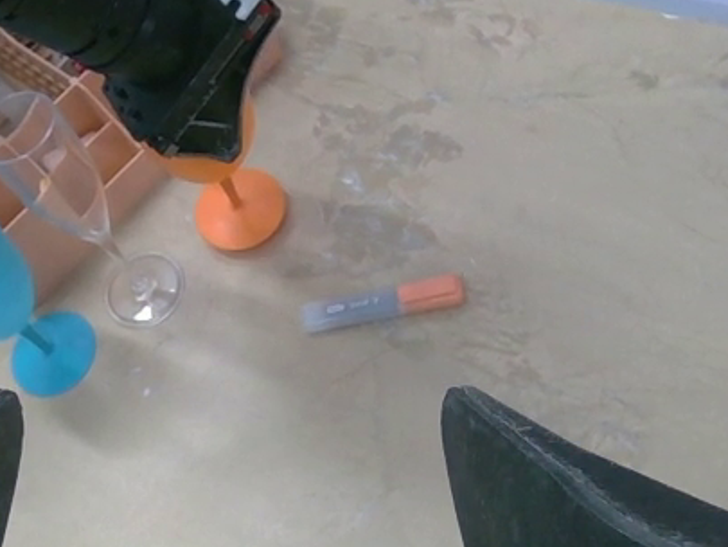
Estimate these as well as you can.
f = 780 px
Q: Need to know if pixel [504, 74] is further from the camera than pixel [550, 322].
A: yes
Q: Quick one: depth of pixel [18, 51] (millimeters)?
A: 656
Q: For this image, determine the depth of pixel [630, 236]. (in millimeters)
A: 591
